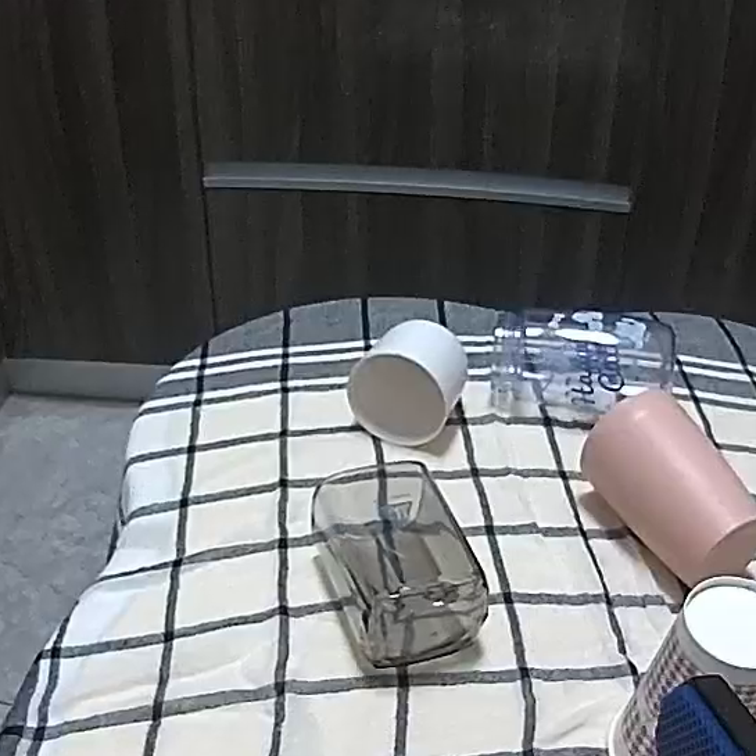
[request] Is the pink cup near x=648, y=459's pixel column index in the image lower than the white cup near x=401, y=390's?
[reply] no
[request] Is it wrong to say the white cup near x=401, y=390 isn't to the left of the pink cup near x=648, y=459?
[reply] yes
